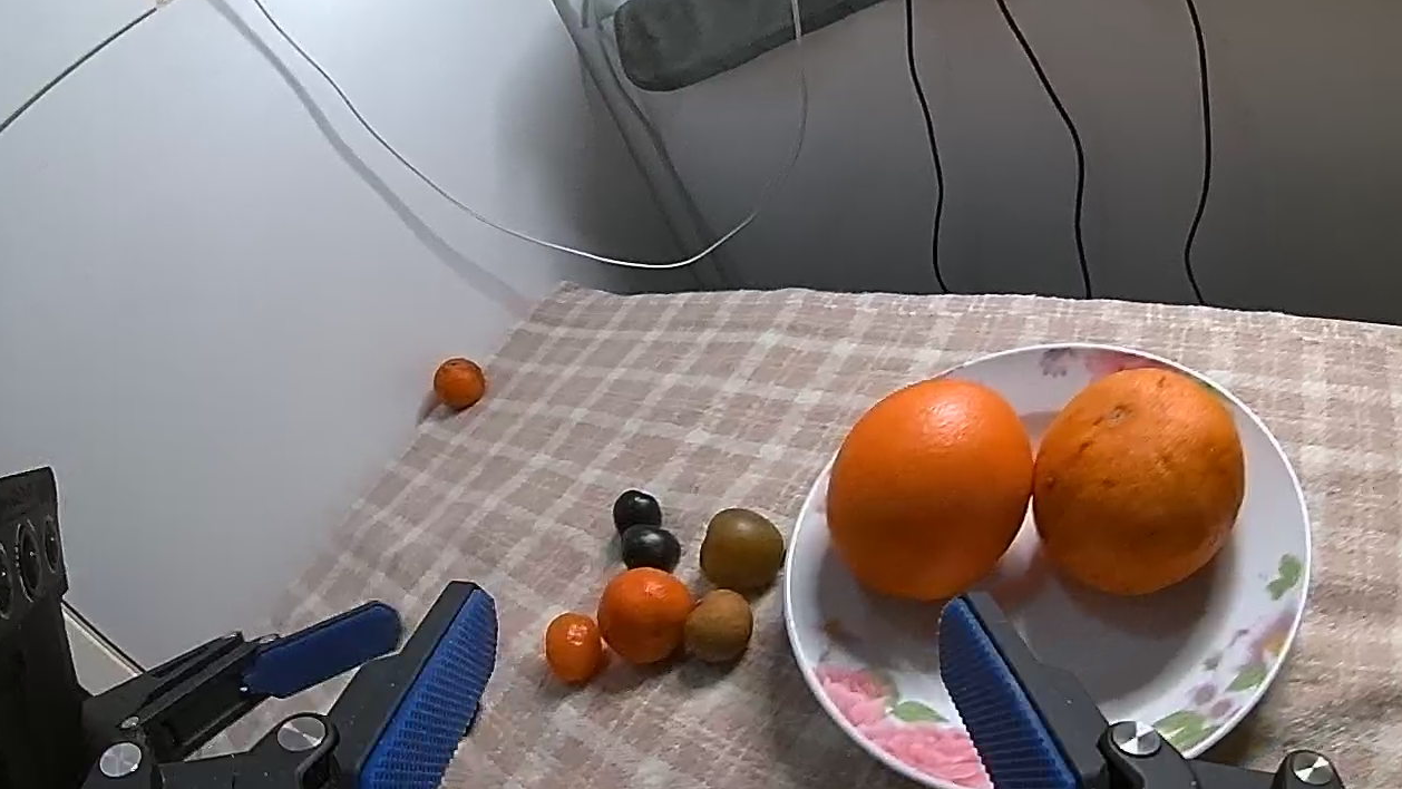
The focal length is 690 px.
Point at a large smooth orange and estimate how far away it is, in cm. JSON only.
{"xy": [927, 498], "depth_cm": 19.1}
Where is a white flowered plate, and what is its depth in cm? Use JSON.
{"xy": [1187, 659], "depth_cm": 15.9}
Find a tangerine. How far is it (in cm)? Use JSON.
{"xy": [642, 609], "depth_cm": 24.7}
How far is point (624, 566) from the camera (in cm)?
29.5
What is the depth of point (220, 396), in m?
0.380
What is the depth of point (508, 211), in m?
0.541
